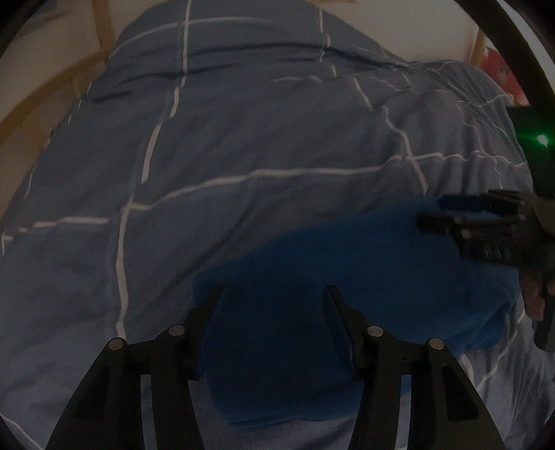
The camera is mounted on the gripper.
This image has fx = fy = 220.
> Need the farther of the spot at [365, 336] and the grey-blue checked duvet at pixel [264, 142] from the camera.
The grey-blue checked duvet at pixel [264, 142]
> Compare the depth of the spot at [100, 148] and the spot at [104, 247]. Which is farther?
The spot at [100, 148]
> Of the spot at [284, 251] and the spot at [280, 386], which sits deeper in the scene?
The spot at [284, 251]
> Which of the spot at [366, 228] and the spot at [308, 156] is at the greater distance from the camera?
The spot at [308, 156]
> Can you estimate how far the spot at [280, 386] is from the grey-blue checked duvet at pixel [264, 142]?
Roughly 21.8 cm
